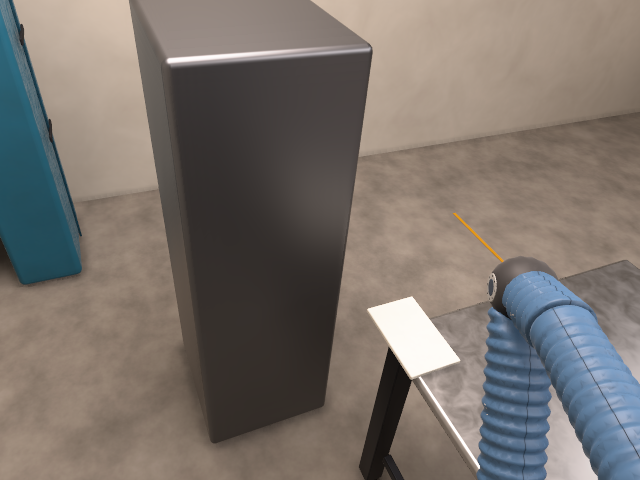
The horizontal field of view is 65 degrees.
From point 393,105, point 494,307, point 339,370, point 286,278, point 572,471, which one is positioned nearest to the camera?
point 494,307

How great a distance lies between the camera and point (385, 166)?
3.775 m

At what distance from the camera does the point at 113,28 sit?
104.28 inches

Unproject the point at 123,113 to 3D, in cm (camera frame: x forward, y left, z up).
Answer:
(294.3, 115.0, 74.1)

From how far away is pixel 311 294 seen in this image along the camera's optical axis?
166.8cm

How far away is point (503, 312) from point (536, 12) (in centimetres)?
359.3

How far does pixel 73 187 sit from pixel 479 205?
8.680ft

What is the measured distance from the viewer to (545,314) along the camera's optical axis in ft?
2.232

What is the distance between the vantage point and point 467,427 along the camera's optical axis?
1.246 metres

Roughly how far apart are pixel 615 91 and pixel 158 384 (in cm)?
460.0

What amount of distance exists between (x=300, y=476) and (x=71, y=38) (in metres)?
2.392

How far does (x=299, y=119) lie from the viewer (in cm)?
123.5

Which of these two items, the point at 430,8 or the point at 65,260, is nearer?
the point at 65,260

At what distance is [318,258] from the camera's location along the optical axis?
157.3cm

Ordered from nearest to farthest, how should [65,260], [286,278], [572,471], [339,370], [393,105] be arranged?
[572,471] → [286,278] → [339,370] → [65,260] → [393,105]

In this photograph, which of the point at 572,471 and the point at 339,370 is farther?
the point at 339,370

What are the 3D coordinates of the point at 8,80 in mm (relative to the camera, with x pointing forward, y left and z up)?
(1983, 1229, 629)

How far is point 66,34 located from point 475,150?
2.979 metres

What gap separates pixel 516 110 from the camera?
422.4cm

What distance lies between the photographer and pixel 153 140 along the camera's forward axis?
1.598 metres

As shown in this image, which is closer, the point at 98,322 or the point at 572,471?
the point at 572,471

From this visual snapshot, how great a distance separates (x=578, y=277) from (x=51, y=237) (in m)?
2.334

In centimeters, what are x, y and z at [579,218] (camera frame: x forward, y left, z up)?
(342.8, -177.0, 14.7)
